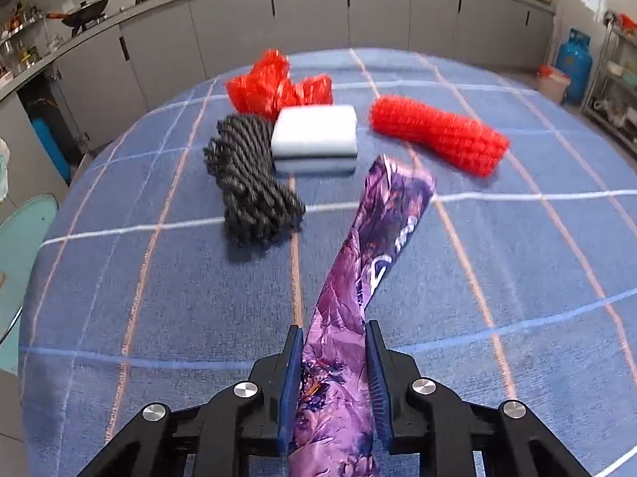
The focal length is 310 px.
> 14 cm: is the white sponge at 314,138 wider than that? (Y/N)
N
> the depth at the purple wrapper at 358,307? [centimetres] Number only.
12.4
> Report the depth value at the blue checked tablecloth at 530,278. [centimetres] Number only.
14.2
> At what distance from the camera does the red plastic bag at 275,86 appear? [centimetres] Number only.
21.6
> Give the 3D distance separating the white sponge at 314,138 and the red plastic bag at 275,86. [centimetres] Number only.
7.7
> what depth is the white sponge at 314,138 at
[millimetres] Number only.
185
